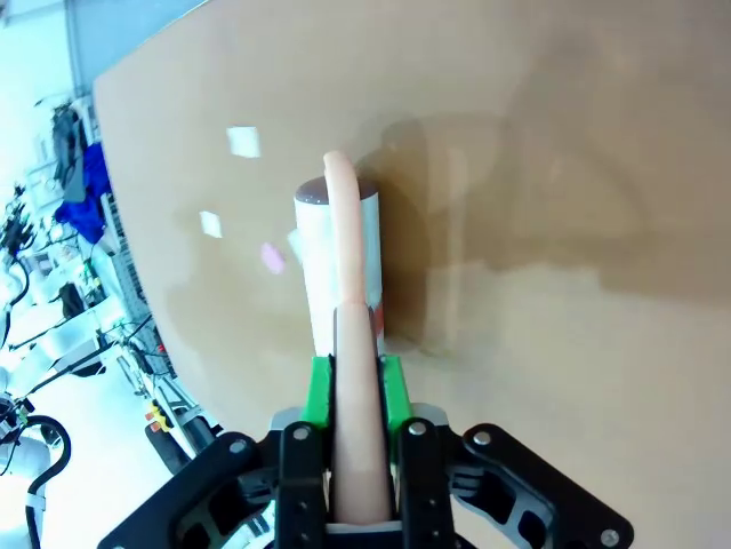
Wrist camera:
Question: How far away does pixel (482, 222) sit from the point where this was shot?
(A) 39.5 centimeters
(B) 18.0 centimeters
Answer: (B) 18.0 centimeters

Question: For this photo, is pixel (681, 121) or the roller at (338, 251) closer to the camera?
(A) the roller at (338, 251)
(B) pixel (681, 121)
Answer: (B) pixel (681, 121)

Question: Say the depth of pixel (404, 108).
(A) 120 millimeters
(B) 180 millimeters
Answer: (B) 180 millimeters

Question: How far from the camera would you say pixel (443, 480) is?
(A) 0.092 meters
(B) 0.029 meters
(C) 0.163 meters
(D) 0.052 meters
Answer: (A) 0.092 meters

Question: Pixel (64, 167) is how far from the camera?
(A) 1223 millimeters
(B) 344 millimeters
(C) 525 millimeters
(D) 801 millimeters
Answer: (A) 1223 millimeters

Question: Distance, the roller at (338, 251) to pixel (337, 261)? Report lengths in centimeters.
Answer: 0.5 centimeters

